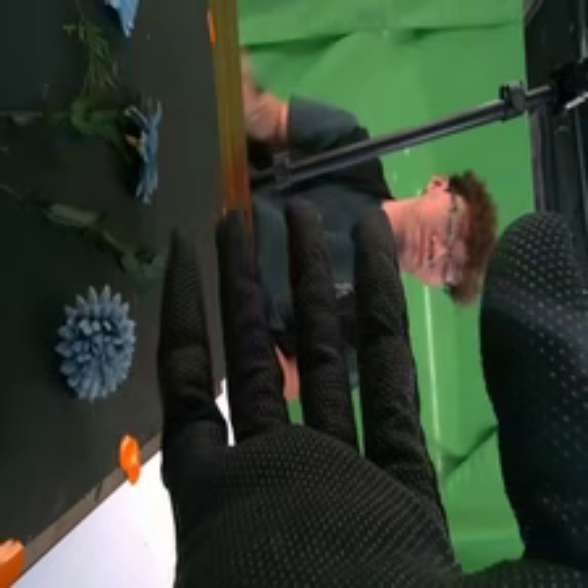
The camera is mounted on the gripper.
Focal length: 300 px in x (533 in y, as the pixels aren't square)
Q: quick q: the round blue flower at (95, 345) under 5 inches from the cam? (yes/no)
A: No
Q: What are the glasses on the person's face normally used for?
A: Glasses are normally worn to help a person see more clearly.
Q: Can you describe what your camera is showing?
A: Black textured gripper fingers reach over a dark surface with blue flowers and green stems, while a person with curly hair and glasses is in front of a green backdrop, all seen sideways.
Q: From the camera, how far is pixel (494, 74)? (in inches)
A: Approximately 52.2 inches
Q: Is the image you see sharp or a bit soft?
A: The image is a bit soft, with fine details blurred.
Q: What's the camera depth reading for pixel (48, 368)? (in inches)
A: Approximately 6.0 inches
